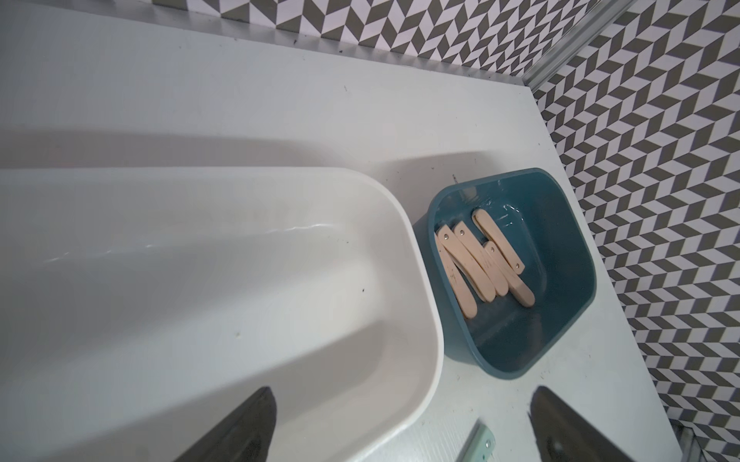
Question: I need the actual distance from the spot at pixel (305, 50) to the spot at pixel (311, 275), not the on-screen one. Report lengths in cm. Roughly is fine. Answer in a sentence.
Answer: Measured in 3D, the distance from the spot at pixel (305, 50) to the spot at pixel (311, 275) is 23 cm.

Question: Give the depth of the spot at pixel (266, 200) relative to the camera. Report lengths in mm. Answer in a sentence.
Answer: Along the camera's viewing axis, the spot at pixel (266, 200) is 184 mm out.

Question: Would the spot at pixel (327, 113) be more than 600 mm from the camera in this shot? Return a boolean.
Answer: false

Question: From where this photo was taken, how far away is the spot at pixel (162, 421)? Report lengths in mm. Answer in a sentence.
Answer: In this image, the depth of the spot at pixel (162, 421) is roughly 153 mm.

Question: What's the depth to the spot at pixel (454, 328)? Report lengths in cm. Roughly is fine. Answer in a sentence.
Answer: In camera coordinates, the spot at pixel (454, 328) has a depth of 21 cm.

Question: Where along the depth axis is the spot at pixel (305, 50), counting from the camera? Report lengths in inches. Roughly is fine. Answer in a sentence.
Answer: The distance from the camera to the spot at pixel (305, 50) is 11 in.

